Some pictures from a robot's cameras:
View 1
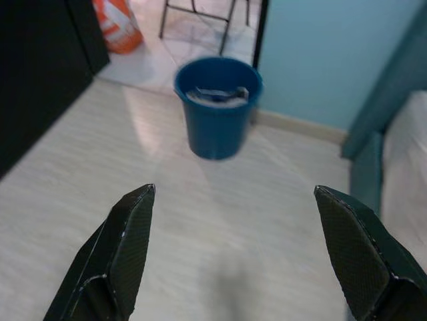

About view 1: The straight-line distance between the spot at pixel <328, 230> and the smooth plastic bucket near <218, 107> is 70.7cm.
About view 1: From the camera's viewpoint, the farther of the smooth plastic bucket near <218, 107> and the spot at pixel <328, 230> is the smooth plastic bucket near <218, 107>.
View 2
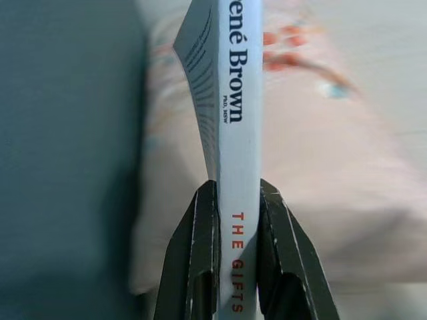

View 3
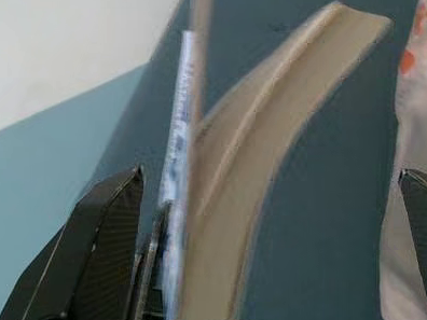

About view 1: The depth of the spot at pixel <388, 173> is 69.0cm.
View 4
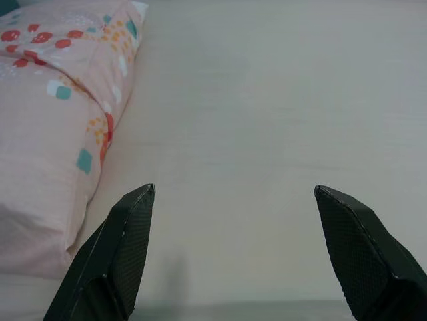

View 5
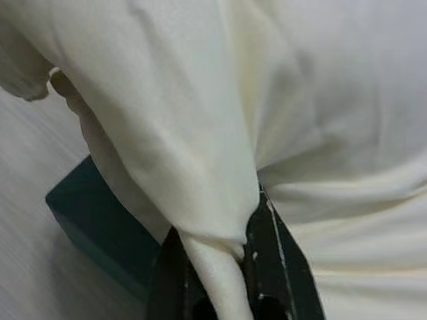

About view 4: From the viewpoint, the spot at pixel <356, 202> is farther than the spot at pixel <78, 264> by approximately 2.3cm.
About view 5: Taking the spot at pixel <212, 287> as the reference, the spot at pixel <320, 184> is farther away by 4.8cm.
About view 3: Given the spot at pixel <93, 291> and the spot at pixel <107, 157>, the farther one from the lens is the spot at pixel <107, 157>.
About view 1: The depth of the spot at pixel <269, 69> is 93.1cm.
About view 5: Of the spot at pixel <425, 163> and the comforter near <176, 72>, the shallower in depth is the comforter near <176, 72>.
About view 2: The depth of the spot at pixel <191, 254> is 6.8cm.
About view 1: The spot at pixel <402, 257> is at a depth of 6.8cm.
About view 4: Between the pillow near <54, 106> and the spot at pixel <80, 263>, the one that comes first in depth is the spot at pixel <80, 263>.
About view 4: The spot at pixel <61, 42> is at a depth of 49.1cm.
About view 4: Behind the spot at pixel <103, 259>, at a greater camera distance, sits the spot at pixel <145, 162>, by 38.7cm.
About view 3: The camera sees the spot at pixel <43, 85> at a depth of 94.8cm.
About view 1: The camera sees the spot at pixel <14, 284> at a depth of 72.6cm.
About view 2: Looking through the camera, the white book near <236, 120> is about 7.3cm away.
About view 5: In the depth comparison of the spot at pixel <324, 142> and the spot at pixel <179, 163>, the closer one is the spot at pixel <179, 163>.
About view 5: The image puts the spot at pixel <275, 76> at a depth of 8.6cm.
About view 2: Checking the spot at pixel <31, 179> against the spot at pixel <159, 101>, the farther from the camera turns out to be the spot at pixel <159, 101>.
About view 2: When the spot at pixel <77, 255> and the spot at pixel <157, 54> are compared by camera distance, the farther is the spot at pixel <157, 54>.
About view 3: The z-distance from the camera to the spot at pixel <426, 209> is 9.9cm.
